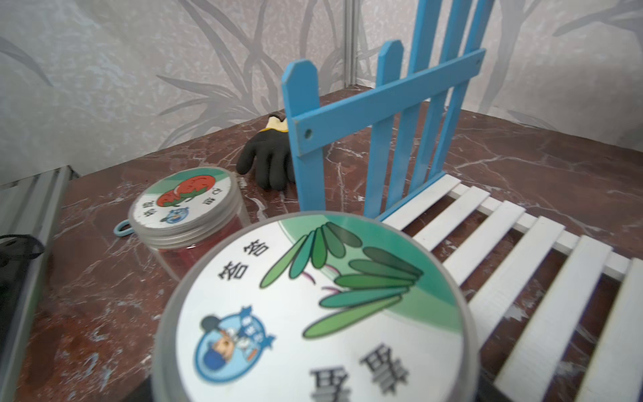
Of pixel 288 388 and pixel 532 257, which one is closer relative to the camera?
pixel 288 388

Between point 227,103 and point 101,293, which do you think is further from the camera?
point 227,103

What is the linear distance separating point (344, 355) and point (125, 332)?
0.235m

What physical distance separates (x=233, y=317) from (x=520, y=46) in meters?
0.594

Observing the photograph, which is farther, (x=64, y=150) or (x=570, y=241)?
(x=64, y=150)

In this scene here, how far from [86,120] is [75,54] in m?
0.104

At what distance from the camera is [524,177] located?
302mm

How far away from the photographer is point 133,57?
1.413 ft

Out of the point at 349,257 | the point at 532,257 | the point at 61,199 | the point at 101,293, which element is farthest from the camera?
the point at 61,199

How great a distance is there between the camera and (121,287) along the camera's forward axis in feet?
0.750

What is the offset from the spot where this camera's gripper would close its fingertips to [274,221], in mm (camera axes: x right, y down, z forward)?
(-18, -43, 3)

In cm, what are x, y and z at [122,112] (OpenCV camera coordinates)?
(-38.7, -17.0, 45.5)

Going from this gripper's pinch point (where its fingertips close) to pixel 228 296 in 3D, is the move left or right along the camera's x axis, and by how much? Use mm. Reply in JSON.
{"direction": "left", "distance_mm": 26}

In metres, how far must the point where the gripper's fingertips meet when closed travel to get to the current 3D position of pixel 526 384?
0.140

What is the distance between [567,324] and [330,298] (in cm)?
19.8

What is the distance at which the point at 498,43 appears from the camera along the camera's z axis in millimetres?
425

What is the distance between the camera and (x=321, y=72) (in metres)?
0.671

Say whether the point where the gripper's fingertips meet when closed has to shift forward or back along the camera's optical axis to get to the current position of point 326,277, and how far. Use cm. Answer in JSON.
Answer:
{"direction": "back", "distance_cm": 2.4}

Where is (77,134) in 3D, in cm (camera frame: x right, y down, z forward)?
(-45.5, -12.2, 43.4)

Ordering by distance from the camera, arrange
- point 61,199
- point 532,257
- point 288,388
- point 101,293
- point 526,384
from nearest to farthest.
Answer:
1. point 288,388
2. point 526,384
3. point 532,257
4. point 101,293
5. point 61,199

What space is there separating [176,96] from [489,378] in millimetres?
631

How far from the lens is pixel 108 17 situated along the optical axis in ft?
1.284

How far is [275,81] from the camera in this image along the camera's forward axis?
1.986 feet

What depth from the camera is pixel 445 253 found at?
0.715 feet

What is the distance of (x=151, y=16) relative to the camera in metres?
0.420

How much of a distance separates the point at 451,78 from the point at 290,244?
20.2 centimetres

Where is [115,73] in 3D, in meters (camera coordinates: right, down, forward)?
(-0.375, -0.227, 0.426)
